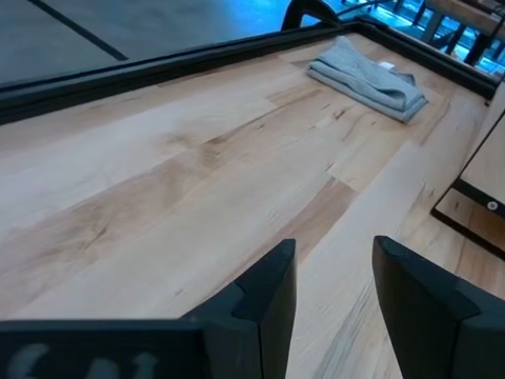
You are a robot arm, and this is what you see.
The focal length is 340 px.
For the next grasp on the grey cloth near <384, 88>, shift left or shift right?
Right

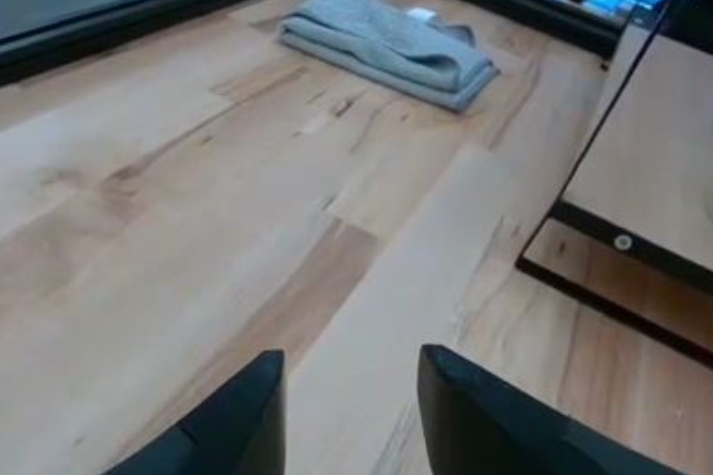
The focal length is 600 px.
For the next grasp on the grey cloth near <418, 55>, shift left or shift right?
Right

